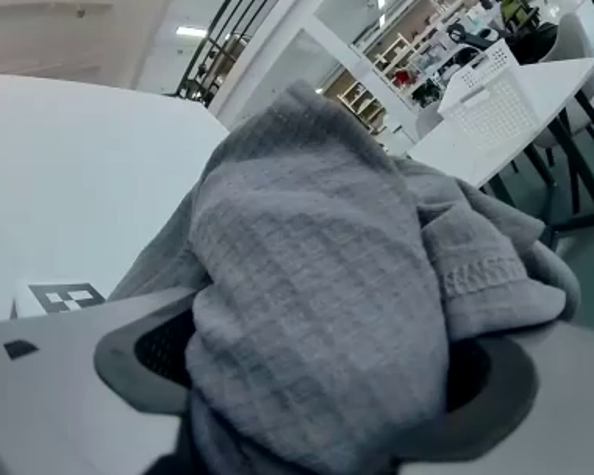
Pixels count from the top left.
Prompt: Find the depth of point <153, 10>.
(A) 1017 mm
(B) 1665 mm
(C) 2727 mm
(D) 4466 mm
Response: (C) 2727 mm

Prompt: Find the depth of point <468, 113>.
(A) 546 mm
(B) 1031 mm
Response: (A) 546 mm

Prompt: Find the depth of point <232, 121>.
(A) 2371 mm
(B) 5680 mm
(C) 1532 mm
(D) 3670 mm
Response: (D) 3670 mm

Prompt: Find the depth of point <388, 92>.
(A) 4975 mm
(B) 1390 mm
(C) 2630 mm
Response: (C) 2630 mm

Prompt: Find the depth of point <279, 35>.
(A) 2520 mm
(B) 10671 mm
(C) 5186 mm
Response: (A) 2520 mm

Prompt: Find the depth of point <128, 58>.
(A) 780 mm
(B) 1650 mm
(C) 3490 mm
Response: (C) 3490 mm

